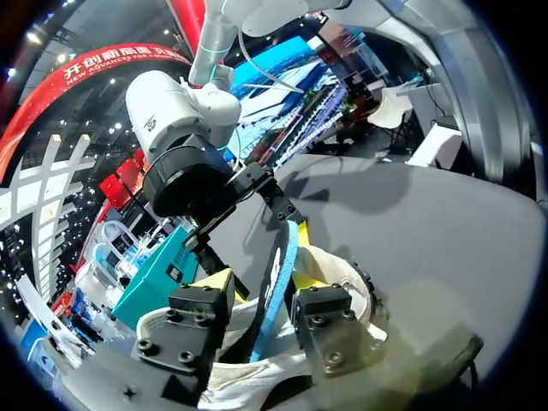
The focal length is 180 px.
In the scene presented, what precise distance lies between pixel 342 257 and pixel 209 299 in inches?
8.33

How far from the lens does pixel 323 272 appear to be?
0.377 ft

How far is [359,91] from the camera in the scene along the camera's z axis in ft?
10.734

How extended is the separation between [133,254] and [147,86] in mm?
5803

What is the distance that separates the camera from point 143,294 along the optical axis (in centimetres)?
35.1

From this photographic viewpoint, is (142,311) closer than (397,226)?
No

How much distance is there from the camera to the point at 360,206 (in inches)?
11.40

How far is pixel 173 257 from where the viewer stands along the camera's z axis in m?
0.511

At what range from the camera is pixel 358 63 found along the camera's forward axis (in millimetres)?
3081

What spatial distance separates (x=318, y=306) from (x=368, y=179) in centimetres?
33.1

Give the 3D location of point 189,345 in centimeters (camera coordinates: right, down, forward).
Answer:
(-2.9, 5.2, 4.8)

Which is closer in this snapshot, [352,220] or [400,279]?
[400,279]

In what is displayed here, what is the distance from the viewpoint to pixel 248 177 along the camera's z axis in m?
0.175

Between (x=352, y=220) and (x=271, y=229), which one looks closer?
(x=352, y=220)

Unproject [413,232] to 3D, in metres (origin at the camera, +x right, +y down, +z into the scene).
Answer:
(0.184, 0.035, 0.171)

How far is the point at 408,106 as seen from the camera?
1.083m

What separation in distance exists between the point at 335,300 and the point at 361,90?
15.590 feet
